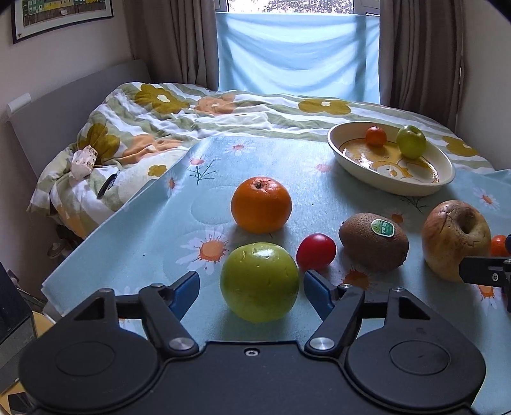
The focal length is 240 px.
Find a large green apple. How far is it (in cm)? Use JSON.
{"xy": [259, 282], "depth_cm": 12.8}
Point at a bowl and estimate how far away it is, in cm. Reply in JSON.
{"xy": [352, 147], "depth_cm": 33.2}
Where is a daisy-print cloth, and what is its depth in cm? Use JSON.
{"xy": [178, 226], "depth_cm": 24.5}
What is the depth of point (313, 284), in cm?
12.0
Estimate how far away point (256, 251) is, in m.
0.139
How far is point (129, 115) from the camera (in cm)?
95.5
